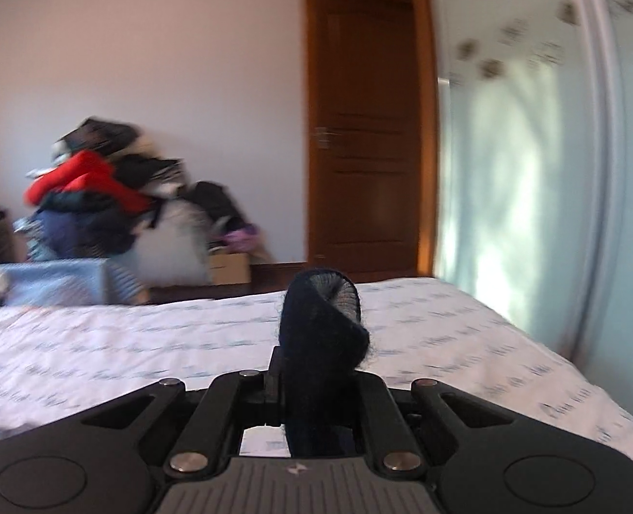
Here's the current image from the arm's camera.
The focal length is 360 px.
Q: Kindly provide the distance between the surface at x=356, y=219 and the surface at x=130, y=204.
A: 4.9ft
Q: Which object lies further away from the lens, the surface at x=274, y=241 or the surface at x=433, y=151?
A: the surface at x=274, y=241
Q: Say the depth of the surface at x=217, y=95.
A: 7.1ft
